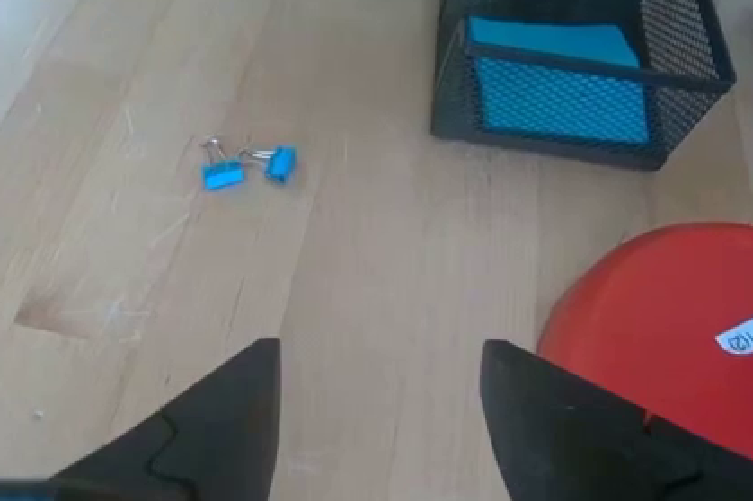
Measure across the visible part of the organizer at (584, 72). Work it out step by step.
Real span ≈ 11.4 cm
Edges: (437, 63), (730, 63)
Apparent span = 730 - 437 = 293 px
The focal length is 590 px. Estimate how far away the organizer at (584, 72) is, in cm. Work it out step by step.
Distance from the camera = focal length · real span / apparent span = 590 · 11.4 / 293 = 23.0 cm
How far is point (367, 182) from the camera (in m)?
0.251
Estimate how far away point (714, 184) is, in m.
0.262
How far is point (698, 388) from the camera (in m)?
0.186
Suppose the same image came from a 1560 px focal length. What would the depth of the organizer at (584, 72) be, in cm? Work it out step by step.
Distance from the camera = focal length · real span / apparent span = 1560 · 11.4 / 293 = 60.7 cm
